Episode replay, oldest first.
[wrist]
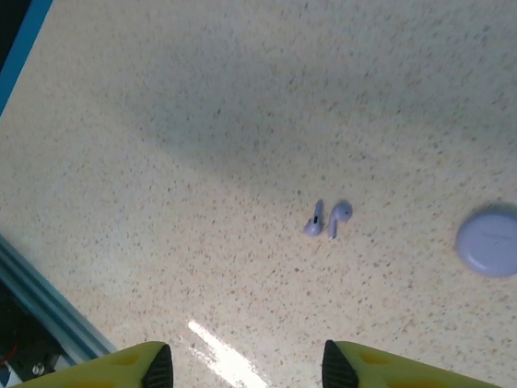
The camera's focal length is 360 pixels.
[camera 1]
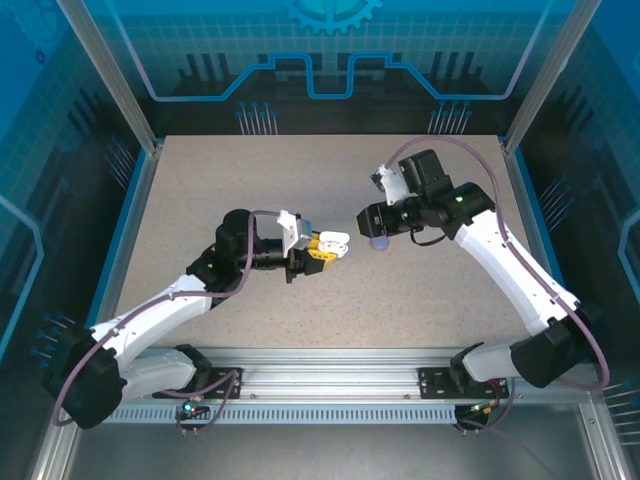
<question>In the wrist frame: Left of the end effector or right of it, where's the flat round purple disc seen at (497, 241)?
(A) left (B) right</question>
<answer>(B)</answer>
